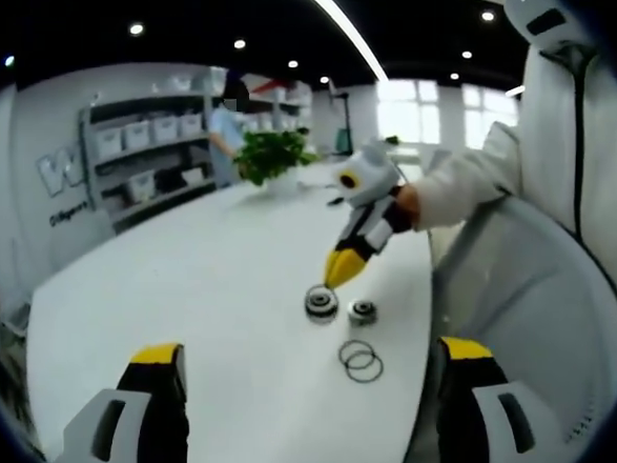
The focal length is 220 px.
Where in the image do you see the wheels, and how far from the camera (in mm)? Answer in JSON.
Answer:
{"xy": [322, 302], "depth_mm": 308}

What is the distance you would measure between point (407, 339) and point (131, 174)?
2.884m

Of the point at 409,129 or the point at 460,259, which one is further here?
the point at 409,129

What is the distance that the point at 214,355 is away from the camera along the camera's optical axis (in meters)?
0.245

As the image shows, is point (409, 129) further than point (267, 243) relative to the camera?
Yes

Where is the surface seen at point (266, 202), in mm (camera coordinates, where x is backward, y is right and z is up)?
(-925, -176, 122)

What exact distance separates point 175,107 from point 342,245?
291.4 cm

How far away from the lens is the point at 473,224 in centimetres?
31.1

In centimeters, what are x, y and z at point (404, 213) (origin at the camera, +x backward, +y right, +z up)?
(-27.5, 12.6, 2.5)

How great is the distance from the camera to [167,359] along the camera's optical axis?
7.3 cm

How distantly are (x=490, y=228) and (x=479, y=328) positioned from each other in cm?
16.4

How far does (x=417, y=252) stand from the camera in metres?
0.445

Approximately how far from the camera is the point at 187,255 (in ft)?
1.733

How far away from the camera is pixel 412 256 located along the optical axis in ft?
1.414

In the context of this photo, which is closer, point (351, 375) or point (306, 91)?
point (351, 375)

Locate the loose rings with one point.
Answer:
(360, 360)

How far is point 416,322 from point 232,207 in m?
0.824

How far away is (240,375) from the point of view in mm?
218

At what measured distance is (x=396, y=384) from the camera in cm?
19.0
